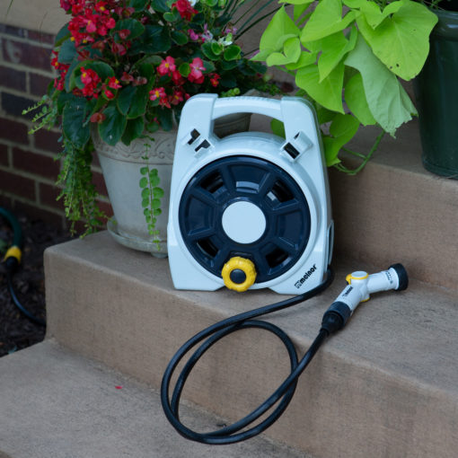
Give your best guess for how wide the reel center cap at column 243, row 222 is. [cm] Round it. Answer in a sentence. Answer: From the image, the width of the reel center cap at column 243, row 222 is estimated at 8 centimeters.
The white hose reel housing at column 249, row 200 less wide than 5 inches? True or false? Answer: false
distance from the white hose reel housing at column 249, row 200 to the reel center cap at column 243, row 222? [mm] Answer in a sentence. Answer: distance from the white hose reel housing at column 249, row 200 to the reel center cap at column 243, row 222 is roughly 41 millimeters
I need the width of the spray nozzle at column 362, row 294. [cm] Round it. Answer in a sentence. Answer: The breadth of the spray nozzle at column 362, row 294 is about 6 centimeters.
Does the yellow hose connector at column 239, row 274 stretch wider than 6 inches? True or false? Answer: false
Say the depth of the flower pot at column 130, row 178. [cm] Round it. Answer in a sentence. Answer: The estimated depth of the flower pot at column 130, row 178 from the camera is 200 centimeters.
